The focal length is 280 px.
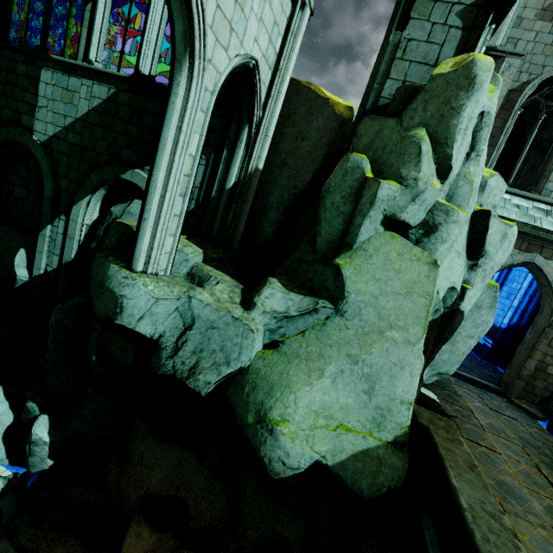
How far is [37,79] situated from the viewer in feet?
31.0

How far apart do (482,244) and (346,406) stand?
17.4ft

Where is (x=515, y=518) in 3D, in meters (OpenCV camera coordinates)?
(4.35, 4.39, 5.03)

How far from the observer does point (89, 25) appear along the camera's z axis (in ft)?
28.6

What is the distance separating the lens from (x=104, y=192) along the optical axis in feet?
31.0

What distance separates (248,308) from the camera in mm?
5621

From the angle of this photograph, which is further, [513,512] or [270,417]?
[513,512]

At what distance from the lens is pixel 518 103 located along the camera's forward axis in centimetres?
1028

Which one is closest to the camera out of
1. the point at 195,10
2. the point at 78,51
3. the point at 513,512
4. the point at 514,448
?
the point at 195,10

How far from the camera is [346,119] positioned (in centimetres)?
805

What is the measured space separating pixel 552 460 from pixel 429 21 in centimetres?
1153

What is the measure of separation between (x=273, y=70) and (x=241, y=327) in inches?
267

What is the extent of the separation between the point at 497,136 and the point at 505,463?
1108 centimetres

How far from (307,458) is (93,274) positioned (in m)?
5.93

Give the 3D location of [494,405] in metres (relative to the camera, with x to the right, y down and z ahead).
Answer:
(7.71, 4.57, 9.77)

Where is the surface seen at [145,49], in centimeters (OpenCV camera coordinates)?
(-396, -686, 836)

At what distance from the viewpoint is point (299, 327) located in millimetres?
5332

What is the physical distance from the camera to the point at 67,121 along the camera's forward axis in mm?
9336

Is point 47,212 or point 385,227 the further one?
point 47,212

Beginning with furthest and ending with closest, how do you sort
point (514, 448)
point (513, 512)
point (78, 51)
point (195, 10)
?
point (78, 51) → point (514, 448) → point (513, 512) → point (195, 10)

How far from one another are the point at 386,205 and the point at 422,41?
14.2 ft

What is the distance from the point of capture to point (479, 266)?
6.98m

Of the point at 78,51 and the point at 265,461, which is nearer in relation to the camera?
the point at 265,461
